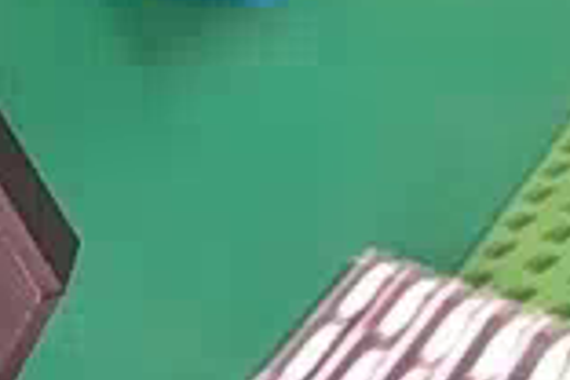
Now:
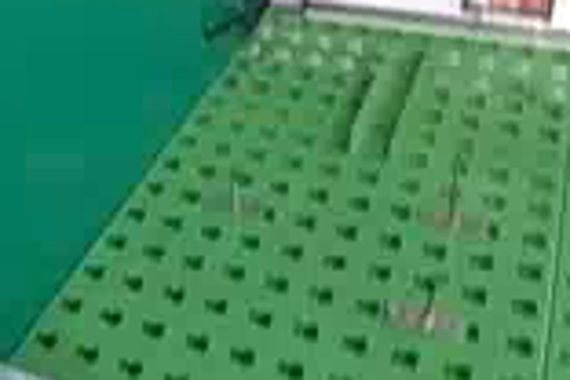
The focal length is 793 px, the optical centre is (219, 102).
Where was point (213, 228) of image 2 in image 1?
out of view
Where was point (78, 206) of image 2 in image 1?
[504, 157]
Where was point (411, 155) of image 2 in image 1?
out of view
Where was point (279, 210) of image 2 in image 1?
out of view
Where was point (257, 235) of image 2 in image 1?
out of view
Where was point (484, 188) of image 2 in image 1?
out of view
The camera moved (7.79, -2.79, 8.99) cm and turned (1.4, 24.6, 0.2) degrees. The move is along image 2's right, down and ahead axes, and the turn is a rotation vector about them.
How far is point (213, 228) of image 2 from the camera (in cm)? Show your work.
Match in image 1: out of view, so can't triangulate
Estimated depth ~ 93.5 cm
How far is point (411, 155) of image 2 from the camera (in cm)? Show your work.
Match in image 1: out of view, so can't triangulate
Estimated depth ~ 101.4 cm
